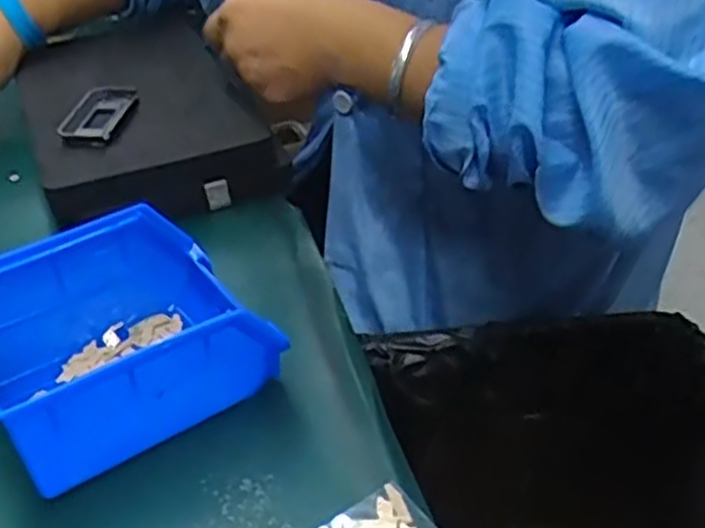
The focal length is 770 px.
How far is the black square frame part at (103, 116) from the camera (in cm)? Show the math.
Endpoints: (123, 86), (75, 145)
Actual size ~ 5.4 cm
Apparent size = sqrt((123 - 75)**2 + (145 - 86)**2) = 76 px
Distance = focal length * actual size / apparent size = 770 * 5.4 / 76 = 54.7 cm
